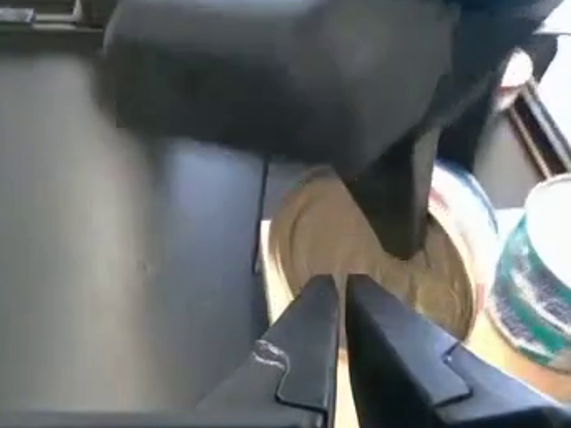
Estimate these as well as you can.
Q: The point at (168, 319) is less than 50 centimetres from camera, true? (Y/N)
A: Y
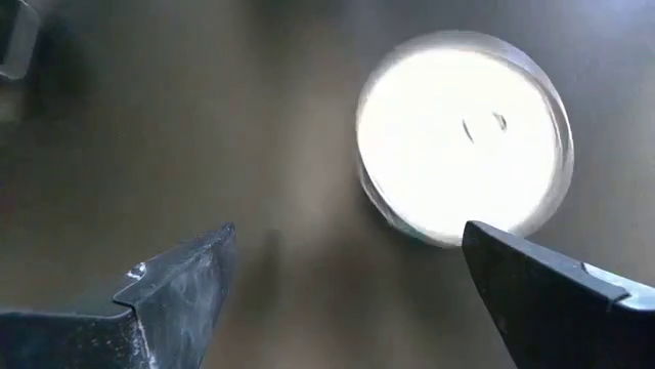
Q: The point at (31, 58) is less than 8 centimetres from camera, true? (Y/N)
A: N
